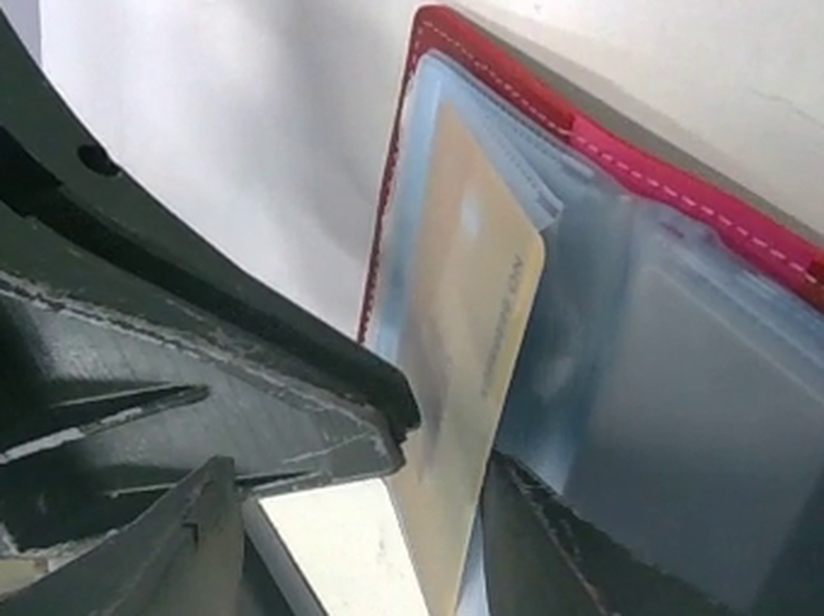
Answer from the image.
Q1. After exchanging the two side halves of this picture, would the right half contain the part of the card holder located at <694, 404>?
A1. No

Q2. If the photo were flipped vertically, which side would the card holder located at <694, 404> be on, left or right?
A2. Right

